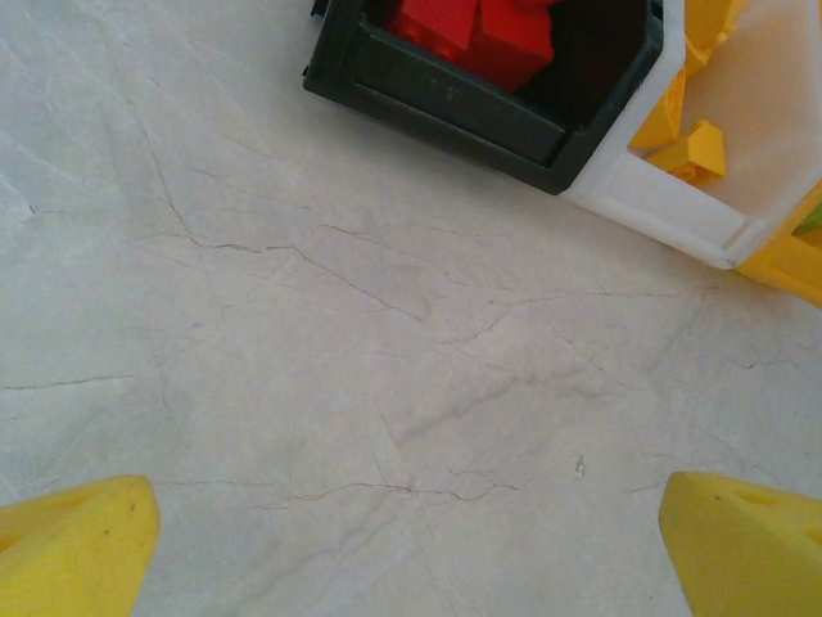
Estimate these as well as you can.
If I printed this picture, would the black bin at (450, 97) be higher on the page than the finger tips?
yes
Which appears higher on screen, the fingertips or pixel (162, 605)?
the fingertips
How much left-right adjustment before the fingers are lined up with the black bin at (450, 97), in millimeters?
right: 17mm
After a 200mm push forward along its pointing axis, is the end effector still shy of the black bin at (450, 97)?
no
